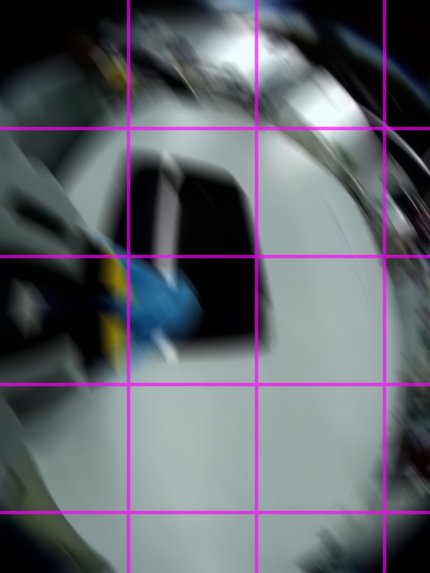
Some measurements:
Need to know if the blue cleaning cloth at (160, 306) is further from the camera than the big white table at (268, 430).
Nope.
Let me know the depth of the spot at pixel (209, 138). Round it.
27 cm.
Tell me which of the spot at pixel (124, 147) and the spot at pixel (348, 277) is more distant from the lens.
The spot at pixel (348, 277).
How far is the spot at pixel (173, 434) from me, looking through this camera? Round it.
12 cm.
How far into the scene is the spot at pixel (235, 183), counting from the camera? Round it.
24 cm.
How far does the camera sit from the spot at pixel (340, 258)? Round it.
35 cm.
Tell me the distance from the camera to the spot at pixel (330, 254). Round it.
32 cm.
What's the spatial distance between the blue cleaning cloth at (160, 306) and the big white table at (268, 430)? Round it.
17 cm.
